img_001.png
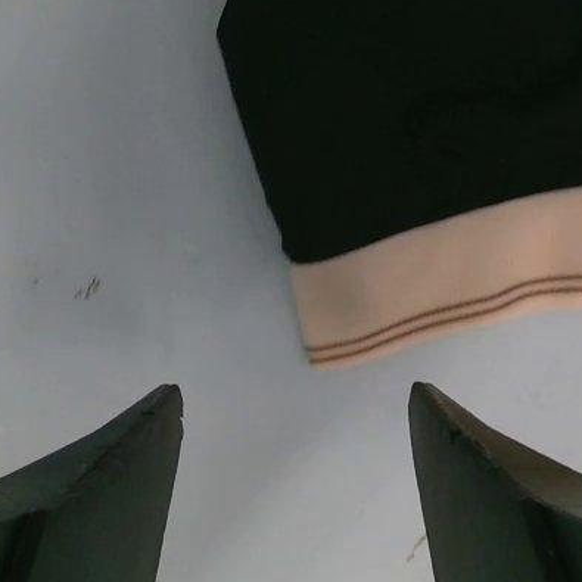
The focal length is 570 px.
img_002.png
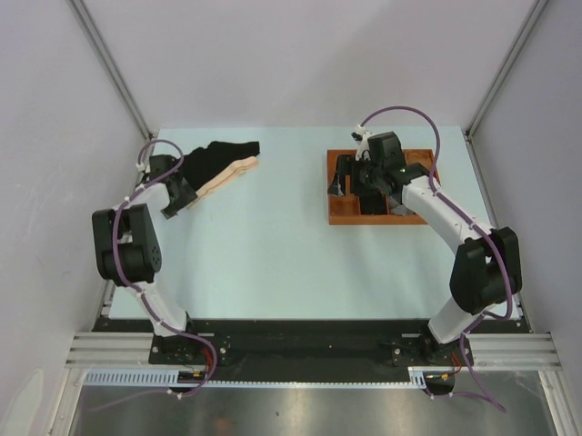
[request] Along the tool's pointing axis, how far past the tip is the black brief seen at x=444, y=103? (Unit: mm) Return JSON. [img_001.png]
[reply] {"value_mm": 58}
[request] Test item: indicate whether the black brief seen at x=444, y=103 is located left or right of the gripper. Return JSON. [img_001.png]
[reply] {"value": "right"}
